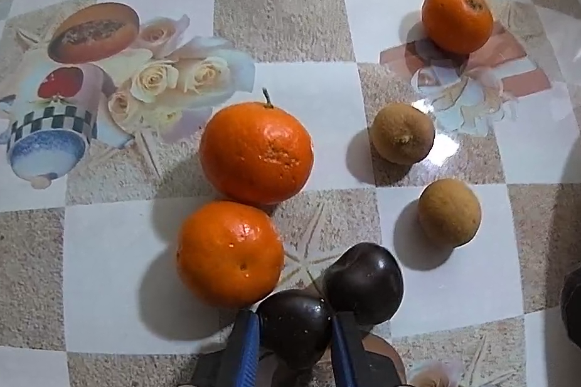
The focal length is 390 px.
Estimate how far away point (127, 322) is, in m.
0.136
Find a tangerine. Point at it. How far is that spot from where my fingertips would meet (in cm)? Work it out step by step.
Where the fingertips would meet: at (289, 320), depth ≈ 13.1 cm
Tangerine: at (229, 255), depth ≈ 11.5 cm
Ahead = object depth - fingertip depth = 11.5 - 13.1 = -1.6 cm
Right of the fingertips ≈ -1.8 cm
Down from the fingertips ≈ -2.4 cm
Straight-line distance = √(ahead² + right² + down²) = √((-1.6)² + (-1.8)² + (-2.4)²) = 3.4 cm
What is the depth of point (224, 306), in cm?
12.2
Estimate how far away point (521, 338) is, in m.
0.145
